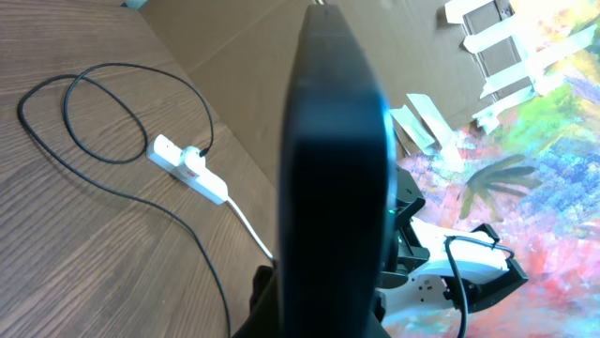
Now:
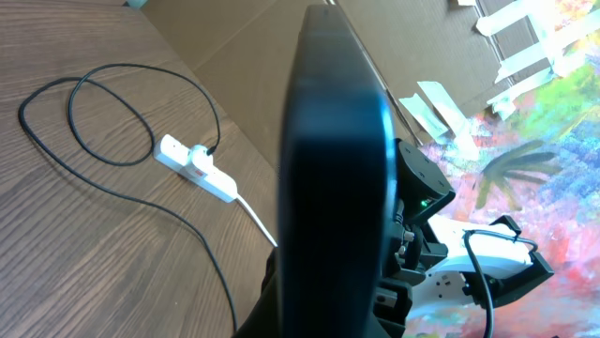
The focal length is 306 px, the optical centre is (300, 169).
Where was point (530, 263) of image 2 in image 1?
[506, 269]
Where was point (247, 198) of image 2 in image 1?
[237, 201]
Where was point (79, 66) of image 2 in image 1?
[76, 63]
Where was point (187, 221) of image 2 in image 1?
[178, 220]
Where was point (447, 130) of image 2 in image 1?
[434, 141]
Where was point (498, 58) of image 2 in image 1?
[483, 75]
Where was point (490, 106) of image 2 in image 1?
[475, 120]
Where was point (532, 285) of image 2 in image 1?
[509, 291]
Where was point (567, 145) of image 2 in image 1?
[546, 161]
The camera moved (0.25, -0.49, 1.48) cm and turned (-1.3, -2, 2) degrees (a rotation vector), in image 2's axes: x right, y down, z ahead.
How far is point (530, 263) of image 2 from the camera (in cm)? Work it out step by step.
In image 1: (506, 269)
Lens distortion: small
With the camera's turn undone = (506, 269) rotated by (1.3, 2, -2) degrees = (524, 256)
Disparity in y = 256 - 263 = -7 px, too small to triangulate
Estimated depth ≈ 40.6 cm
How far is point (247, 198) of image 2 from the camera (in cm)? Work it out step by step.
In image 1: (237, 201)
Lens distortion: small
With the camera's turn undone = (237, 201) rotated by (1.3, 2, -2) degrees = (249, 196)
Disparity in x = 249 - 247 = 2 px, too small to triangulate
Estimated depth ≈ 78.6 cm
